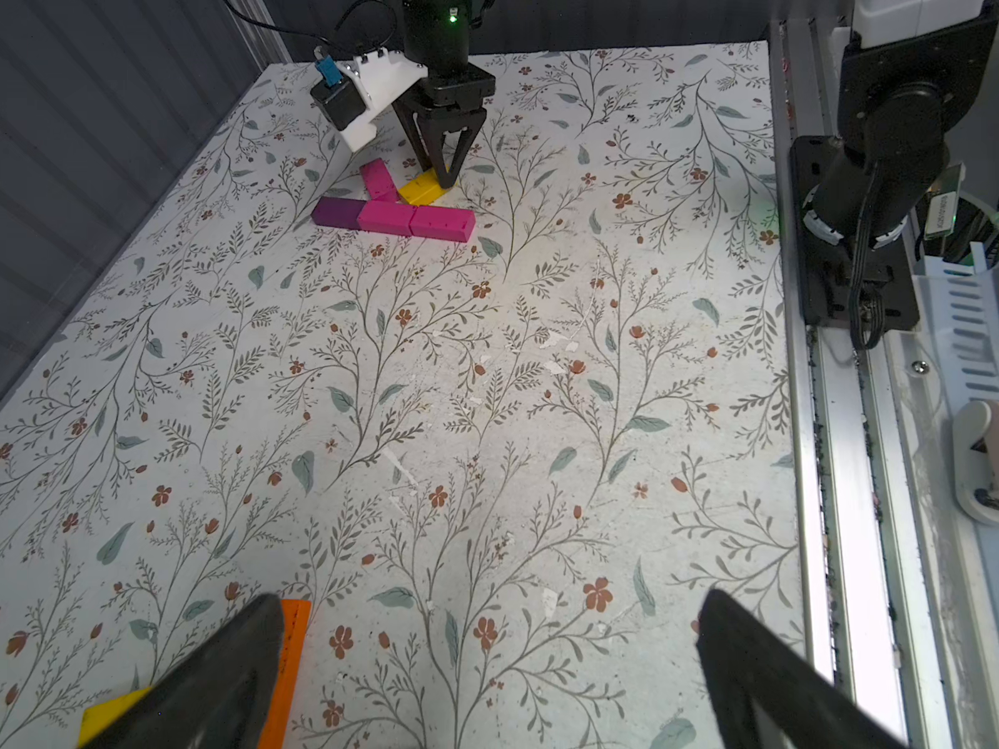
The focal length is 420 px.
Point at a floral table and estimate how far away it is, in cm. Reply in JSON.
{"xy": [472, 421], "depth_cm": 32.9}
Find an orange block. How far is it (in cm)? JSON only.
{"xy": [291, 663], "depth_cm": 26.7}
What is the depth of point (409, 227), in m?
0.425
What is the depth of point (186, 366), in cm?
40.4
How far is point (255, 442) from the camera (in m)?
0.352
